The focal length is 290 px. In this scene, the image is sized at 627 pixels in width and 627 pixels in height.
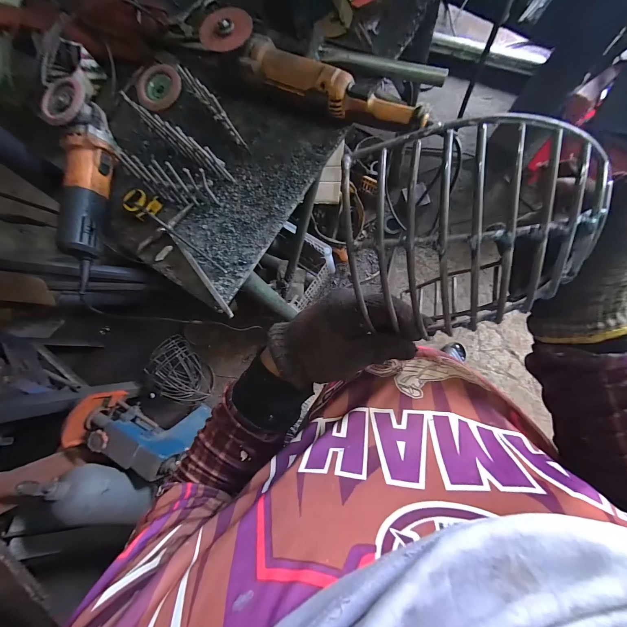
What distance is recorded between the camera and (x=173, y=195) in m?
0.50

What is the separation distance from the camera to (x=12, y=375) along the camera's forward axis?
0.93 meters

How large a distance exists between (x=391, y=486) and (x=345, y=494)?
0.117 ft

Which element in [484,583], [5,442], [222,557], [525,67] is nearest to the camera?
[484,583]

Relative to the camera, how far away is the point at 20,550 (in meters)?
0.85

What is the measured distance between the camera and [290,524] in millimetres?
180

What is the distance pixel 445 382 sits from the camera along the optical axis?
0.984 feet

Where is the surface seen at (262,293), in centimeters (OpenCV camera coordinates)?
(-12.2, -4.7, 70.1)

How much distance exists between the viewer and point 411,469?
224 millimetres

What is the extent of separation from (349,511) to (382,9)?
720 mm

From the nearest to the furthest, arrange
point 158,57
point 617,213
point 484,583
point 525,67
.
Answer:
point 484,583 → point 617,213 → point 158,57 → point 525,67

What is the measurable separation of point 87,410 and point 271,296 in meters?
0.79

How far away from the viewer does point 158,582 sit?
0.17 metres

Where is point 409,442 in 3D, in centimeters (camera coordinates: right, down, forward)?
(8.2, 11.0, 24.9)

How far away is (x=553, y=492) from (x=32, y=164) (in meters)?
0.81

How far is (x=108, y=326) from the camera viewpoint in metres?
1.48

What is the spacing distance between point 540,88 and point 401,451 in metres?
1.62

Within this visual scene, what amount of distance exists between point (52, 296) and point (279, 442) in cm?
112.6

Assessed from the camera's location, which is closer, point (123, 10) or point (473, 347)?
point (123, 10)

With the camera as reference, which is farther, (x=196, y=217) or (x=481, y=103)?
(x=481, y=103)

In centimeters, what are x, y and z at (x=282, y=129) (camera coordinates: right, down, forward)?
(-5.5, -32.7, 51.9)

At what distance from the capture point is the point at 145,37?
551 mm
